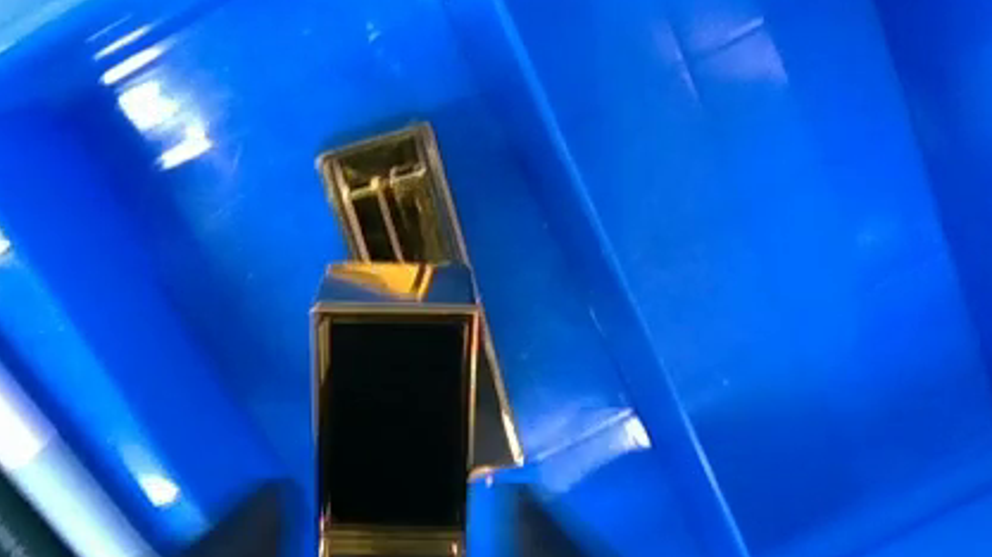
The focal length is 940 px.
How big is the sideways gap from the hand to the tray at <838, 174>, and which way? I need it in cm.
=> right: 9.5 centimetres
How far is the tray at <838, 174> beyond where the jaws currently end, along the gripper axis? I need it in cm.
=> 8.6 centimetres
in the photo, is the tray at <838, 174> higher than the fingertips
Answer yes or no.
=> yes
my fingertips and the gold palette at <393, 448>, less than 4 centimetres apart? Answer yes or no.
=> yes
